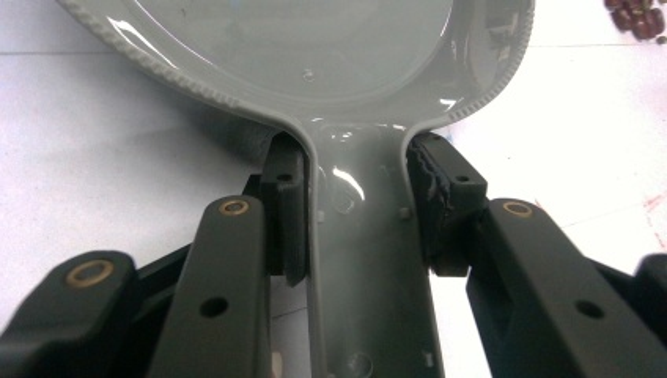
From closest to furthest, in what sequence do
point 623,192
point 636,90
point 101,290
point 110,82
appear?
point 101,290, point 110,82, point 623,192, point 636,90

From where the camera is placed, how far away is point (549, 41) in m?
0.181

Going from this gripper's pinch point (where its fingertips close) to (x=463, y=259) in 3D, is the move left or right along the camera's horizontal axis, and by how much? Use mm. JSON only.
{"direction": "right", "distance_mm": 29}

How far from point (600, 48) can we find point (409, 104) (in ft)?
0.508

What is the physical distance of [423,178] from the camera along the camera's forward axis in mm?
93

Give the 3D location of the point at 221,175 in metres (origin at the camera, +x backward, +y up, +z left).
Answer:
(-0.112, 0.005, 0.037)

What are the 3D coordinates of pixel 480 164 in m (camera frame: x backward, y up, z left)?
(-0.150, 0.011, -0.064)

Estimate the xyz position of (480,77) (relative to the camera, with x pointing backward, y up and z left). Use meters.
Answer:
(-0.125, 0.041, -0.054)

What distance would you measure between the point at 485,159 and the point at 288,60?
0.309 ft

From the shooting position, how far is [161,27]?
0.105m

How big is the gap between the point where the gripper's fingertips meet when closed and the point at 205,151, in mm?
48

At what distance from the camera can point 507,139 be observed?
0.516 ft

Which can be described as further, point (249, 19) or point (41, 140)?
point (249, 19)

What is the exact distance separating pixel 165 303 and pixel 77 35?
0.093m

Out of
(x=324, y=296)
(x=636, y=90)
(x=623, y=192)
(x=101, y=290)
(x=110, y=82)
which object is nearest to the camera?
(x=101, y=290)

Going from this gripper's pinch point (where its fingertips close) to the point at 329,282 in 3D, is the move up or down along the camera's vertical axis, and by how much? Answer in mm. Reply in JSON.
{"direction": "down", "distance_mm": 28}

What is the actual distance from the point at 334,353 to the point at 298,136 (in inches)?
2.21

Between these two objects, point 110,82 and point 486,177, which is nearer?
point 110,82

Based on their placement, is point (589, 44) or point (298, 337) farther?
point (589, 44)

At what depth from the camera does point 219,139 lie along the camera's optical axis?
4.50 inches

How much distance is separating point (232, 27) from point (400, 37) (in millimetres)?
68

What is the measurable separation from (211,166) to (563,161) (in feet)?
0.535

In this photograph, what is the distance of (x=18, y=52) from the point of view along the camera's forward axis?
0.100 metres

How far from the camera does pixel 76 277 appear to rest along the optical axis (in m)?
0.057

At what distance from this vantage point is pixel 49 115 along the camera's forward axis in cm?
9.9

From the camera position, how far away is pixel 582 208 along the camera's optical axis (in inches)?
6.49

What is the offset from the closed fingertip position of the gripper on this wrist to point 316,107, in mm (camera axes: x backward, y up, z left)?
(-6, 22, 10)
